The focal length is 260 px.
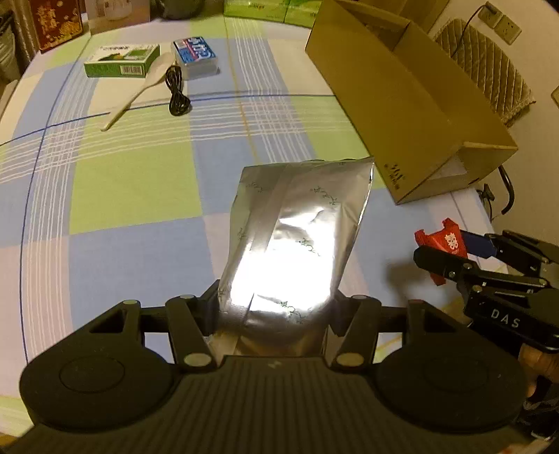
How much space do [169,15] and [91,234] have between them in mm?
424

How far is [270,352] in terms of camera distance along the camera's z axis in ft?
0.373

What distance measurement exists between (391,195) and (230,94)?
24.7 centimetres

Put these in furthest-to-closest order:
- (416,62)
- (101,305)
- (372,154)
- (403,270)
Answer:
(416,62) > (372,154) > (403,270) > (101,305)

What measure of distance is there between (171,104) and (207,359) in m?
0.306

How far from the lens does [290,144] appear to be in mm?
302

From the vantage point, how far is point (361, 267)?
0.839 ft

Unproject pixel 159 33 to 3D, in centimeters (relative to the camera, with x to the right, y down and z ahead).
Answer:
(-20.8, -34.3, 34.7)

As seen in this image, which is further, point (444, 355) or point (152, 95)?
point (152, 95)

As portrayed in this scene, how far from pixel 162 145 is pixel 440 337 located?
0.294 meters

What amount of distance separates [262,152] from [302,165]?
0.154 m

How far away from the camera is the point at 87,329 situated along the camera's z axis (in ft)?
0.204

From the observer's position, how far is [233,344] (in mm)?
114

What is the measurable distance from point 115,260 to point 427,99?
33.9cm

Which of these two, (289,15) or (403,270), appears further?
(289,15)

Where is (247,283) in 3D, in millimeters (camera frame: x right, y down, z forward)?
(-13, 28, 121)

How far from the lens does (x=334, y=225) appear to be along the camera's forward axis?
0.417 ft

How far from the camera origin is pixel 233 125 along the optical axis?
0.296 m

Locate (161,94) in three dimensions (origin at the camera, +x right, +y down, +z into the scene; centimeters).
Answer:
(-14.8, -16.9, 29.3)

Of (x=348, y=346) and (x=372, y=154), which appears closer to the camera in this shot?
(x=348, y=346)

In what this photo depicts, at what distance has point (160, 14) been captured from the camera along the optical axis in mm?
350

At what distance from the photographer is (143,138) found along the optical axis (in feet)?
0.862

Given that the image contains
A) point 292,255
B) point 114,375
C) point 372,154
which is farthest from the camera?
point 372,154
